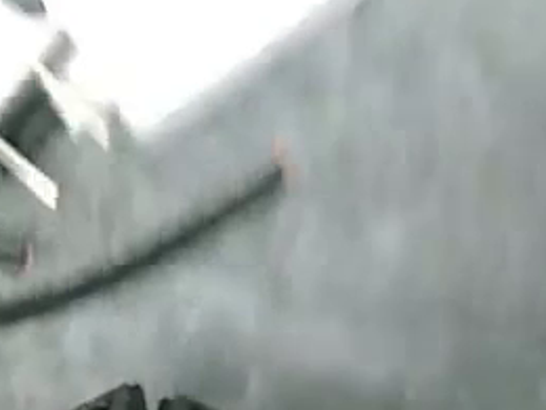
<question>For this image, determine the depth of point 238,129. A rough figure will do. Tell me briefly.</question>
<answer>The distance from the camera to point 238,129 is 0.16 m.</answer>
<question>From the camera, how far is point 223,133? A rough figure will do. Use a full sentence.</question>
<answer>As far as I can tell, point 223,133 is 0.16 m from the camera.</answer>
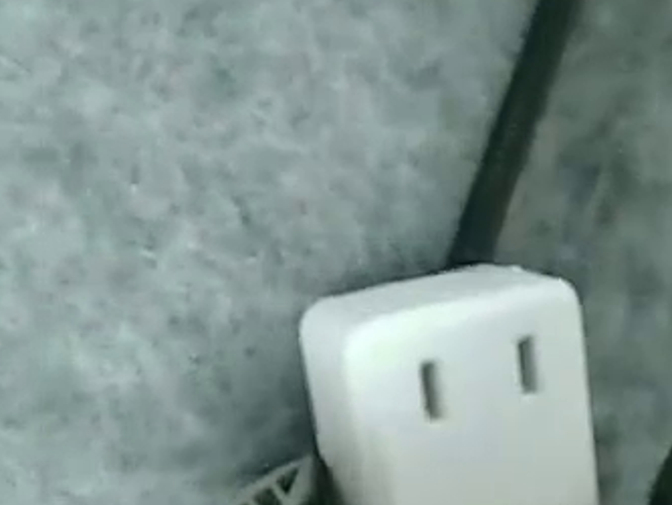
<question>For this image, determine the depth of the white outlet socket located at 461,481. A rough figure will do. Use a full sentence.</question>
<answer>The distance from the camera to the white outlet socket located at 461,481 is 0.12 m.</answer>
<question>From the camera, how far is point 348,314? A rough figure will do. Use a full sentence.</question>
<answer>As far as I can tell, point 348,314 is 0.12 m from the camera.</answer>
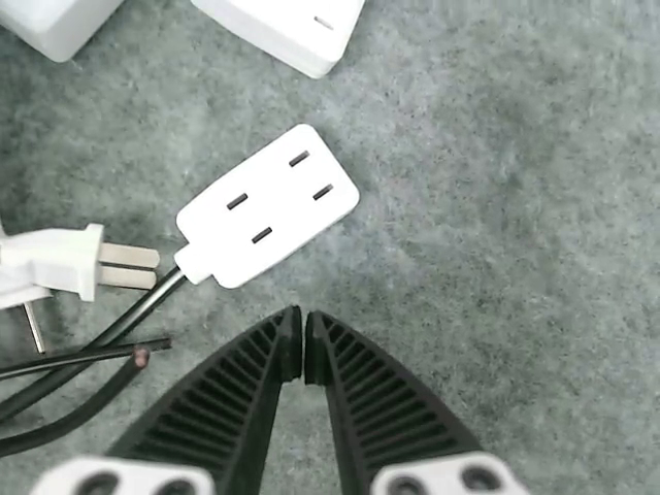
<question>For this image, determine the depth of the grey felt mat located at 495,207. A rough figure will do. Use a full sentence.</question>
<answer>The distance from the camera to the grey felt mat located at 495,207 is 0.17 m.</answer>
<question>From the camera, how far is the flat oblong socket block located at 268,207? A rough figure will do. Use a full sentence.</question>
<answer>As far as I can tell, the flat oblong socket block located at 268,207 is 0.14 m from the camera.</answer>
